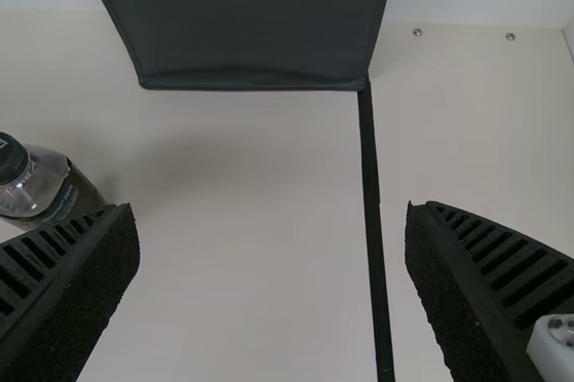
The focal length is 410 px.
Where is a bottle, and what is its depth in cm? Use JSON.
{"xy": [29, 184], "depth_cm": 31.8}
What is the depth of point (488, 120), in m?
0.532
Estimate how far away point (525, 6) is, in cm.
57.4
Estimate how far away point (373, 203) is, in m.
0.473
